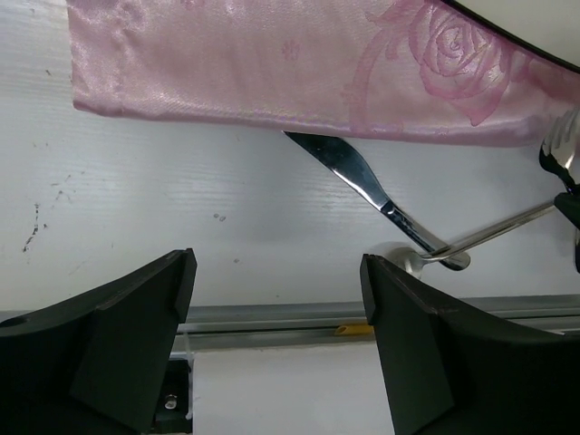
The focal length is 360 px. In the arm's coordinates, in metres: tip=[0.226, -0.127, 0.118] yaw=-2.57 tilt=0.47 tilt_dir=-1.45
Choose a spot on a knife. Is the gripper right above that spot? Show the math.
Knife: pixel (331, 151)
Spot straight below the gripper: (247, 174)
Gap right in the picture ~ 0.059 m
Gap up in the picture ~ 0.014 m
Picture right, in the arm's axes = (cos(yaw), sin(yaw)) = (cos(-2.57), sin(-2.57)) = (-0.841, -0.541)
Picture up, in the arm's axes = (-sin(yaw), cos(yaw)) = (0.541, -0.841)
Move = gap right * picture right + gap up * picture up = 0.059 * (-0.841, -0.541) + 0.014 * (0.541, -0.841) = (-0.042, -0.044) m
Goal = tip + move = (0.226, -0.127) + (-0.042, -0.044) = (0.184, -0.171) m
Length of the move = sqrt((-0.042)**2 + (-0.044)**2) = 0.061 m
Lined up (within 0.02 m)? 0.061 >= 0.02, so no
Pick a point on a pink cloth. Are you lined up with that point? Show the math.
Pink cloth: pixel (397, 70)
Spot straight below the gripper: (247, 174)
Gap right in the picture ~ 0.098 m
Gap up in the picture ~ 0.067 m
Picture right, in the arm's axes = (cos(yaw), sin(yaw)) = (cos(-2.57), sin(-2.57)) = (-0.841, -0.541)
Picture up, in the arm's axes = (-sin(yaw), cos(yaw)) = (0.541, -0.841)
Move = gap right * picture right + gap up * picture up = 0.098 * (-0.841, -0.541) + 0.067 * (0.541, -0.841) = (-0.046, -0.109) m
Goal = tip + move = (0.226, -0.127) + (-0.046, -0.109) = (0.180, -0.236) m
Length of the move = sqrt((-0.046)**2 + (-0.109)**2) = 0.118 m
Lined up (within 0.02 m)? 0.118 >= 0.02, so no
